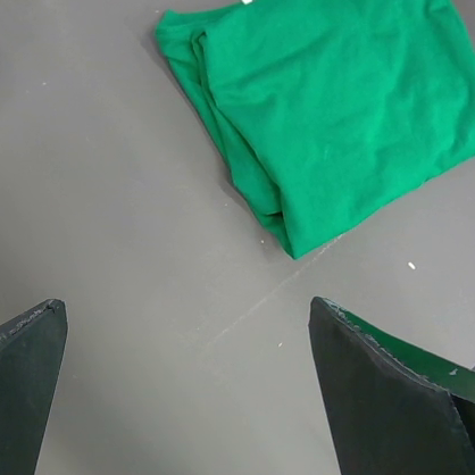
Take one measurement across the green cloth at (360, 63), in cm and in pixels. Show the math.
Actual size ≈ 23.4 cm
Endpoints: (216, 143), (456, 11)
Size in pixels = √((456 − 216)² + (143 − 11)²) = 274 px
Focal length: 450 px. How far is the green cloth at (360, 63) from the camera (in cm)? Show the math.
Distance = focal length × actual size / size in pixels = 450 × 23.4 / 274 = 38.4 cm
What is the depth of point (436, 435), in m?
0.072
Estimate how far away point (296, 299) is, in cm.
39.6
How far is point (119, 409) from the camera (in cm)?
38.3
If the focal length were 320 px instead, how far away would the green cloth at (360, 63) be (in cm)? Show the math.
Distance = focal length × actual size / size in pixels = 320 × 23.4 / 274 = 27.3 cm
